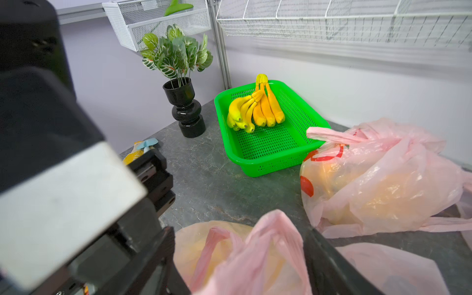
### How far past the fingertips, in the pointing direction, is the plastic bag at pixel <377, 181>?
13.8 centimetres

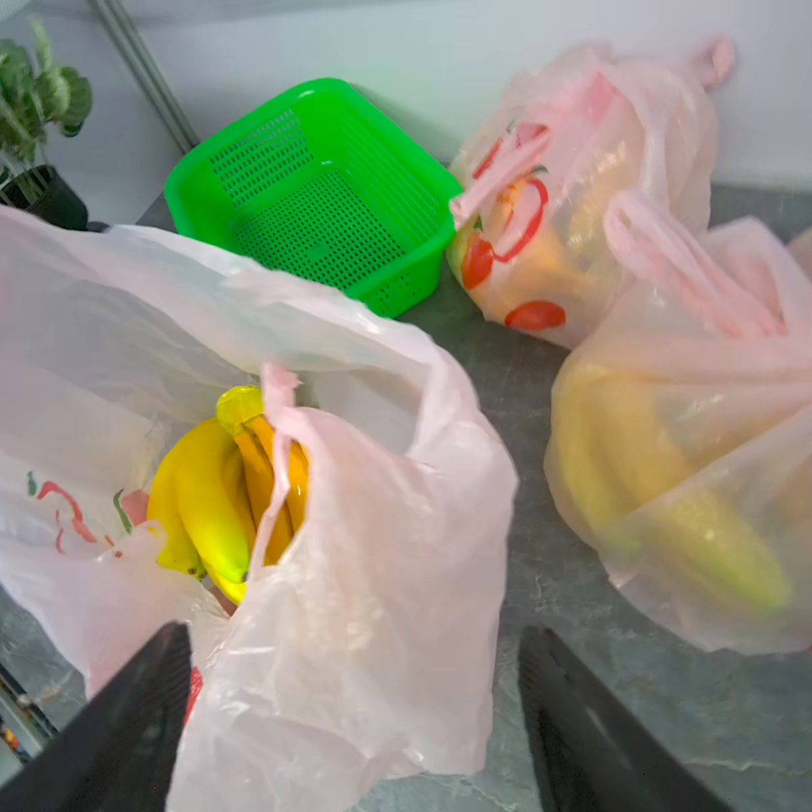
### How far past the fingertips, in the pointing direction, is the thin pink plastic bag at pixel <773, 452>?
13.1 centimetres

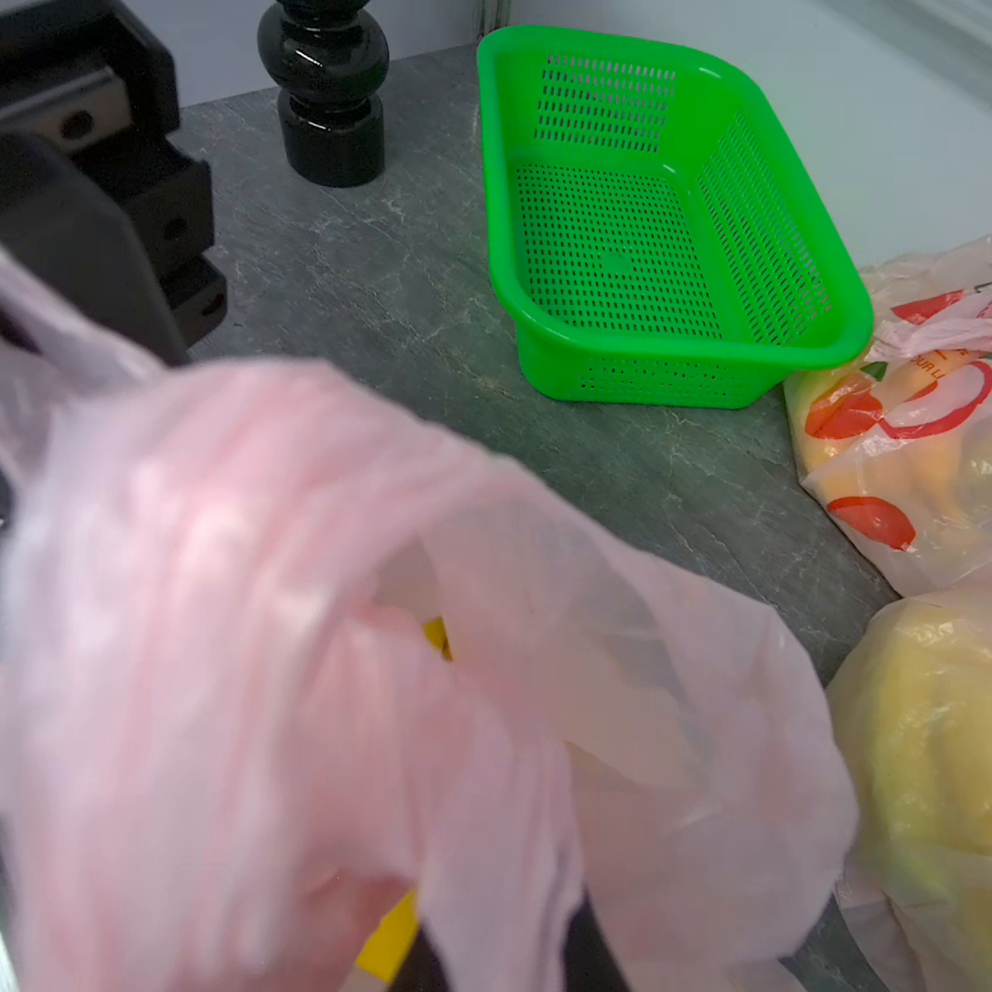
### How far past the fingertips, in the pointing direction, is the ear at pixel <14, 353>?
0.5 centimetres

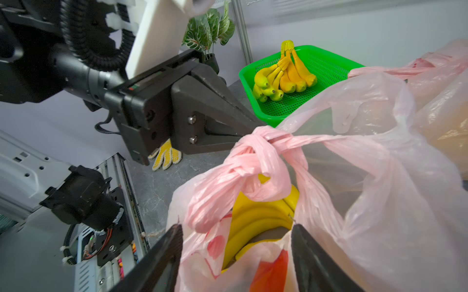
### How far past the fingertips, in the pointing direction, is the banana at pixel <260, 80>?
43.7 centimetres

